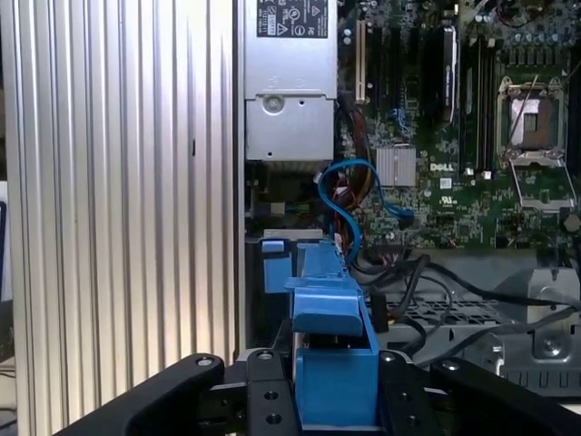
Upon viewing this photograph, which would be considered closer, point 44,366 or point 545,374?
point 545,374

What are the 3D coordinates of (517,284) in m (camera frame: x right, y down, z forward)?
(0.222, 0.060, 0.346)

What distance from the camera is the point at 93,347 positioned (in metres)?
0.425

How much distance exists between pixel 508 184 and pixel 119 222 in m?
0.451

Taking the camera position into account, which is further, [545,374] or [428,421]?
[545,374]

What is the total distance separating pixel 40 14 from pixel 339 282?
19.11 inches

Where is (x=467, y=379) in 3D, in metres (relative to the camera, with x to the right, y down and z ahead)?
(0.052, 0.046, 0.105)

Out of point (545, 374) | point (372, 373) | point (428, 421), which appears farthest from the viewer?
point (545, 374)

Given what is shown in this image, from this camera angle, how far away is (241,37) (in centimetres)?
24.9

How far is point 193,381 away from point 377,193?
335 millimetres

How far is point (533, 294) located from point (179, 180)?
38.5 cm

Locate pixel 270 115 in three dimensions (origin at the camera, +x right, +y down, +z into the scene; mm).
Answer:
(-14, -76, 255)

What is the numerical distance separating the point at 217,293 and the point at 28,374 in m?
0.249

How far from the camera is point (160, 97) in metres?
0.417

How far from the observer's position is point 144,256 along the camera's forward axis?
0.425 meters

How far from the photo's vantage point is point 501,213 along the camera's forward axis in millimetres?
409

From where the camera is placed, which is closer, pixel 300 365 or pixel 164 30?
pixel 300 365

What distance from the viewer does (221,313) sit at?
42.9cm

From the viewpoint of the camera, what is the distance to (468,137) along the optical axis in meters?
0.385

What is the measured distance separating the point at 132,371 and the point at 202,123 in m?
0.306

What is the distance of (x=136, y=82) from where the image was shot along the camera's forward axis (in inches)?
16.32

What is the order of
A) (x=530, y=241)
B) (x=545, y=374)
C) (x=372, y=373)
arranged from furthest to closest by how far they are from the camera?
1. (x=530, y=241)
2. (x=545, y=374)
3. (x=372, y=373)

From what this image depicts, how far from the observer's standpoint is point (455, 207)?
1.335 ft
